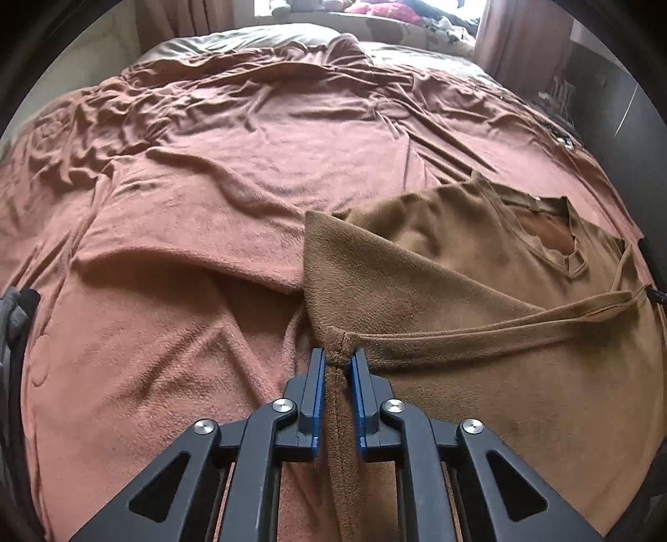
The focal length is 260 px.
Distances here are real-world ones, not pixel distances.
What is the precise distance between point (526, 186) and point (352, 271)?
31.0 cm

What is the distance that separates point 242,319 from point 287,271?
40mm

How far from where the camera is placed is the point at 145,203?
7.91 inches

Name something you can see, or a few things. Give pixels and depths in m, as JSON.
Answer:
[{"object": "pink blanket", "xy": [250, 175], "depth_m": 0.221}]

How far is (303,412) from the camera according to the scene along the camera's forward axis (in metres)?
0.076

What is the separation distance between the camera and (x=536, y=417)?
112 mm

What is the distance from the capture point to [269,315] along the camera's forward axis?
14.6 centimetres

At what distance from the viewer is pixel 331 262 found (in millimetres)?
145

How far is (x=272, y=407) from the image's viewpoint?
7.7 centimetres

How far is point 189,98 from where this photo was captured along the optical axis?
0.307 metres

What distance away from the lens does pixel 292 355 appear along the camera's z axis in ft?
0.439

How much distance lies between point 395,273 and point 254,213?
0.396ft

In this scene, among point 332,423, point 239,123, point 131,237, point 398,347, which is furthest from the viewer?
point 239,123

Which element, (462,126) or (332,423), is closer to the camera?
(332,423)

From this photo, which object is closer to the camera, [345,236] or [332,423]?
[332,423]

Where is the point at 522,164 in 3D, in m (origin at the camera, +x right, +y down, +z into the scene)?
(0.311, -0.206, 0.304)

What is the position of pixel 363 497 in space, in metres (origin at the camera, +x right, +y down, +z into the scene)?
(0.013, 0.100, 0.092)

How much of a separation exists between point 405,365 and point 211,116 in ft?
1.361
